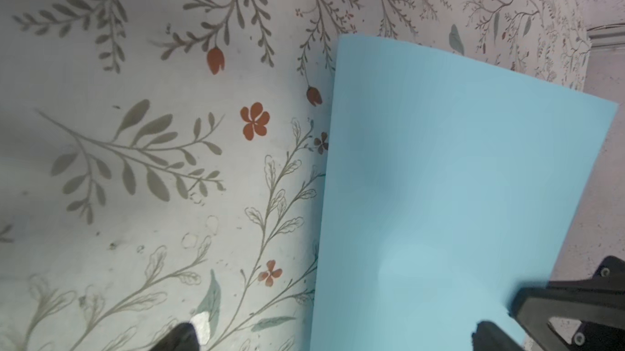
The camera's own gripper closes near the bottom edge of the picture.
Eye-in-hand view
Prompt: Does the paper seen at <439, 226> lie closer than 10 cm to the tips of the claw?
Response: yep

